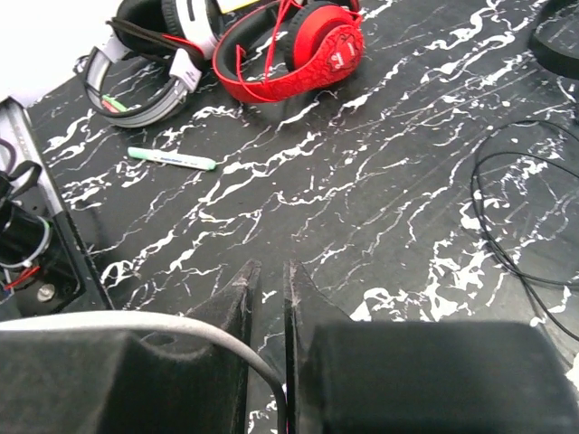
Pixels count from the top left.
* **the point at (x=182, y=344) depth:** 6.8 cm
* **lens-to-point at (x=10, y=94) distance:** 61.6 cm
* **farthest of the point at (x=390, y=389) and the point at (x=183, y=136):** the point at (x=183, y=136)
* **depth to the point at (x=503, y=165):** 37.1 cm
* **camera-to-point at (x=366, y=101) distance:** 45.0 cm
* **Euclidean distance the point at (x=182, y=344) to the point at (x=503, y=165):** 38.2 cm
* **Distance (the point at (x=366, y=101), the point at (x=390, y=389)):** 45.1 cm
